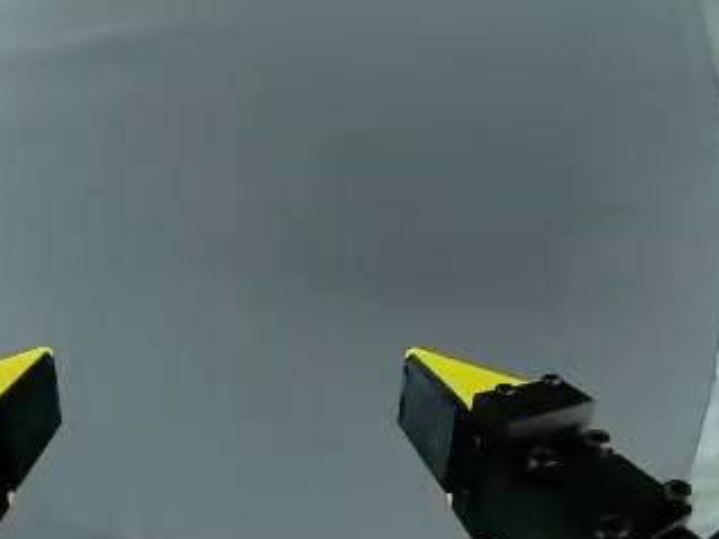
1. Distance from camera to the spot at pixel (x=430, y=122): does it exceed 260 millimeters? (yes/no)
Yes.
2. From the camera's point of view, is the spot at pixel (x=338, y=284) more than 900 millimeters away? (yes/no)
No.
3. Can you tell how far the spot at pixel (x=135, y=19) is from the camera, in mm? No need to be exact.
402
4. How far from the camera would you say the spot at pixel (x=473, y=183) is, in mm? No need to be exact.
368
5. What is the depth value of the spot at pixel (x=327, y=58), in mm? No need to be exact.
380
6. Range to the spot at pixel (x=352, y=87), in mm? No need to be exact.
377
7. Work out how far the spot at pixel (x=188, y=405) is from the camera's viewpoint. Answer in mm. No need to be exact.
397
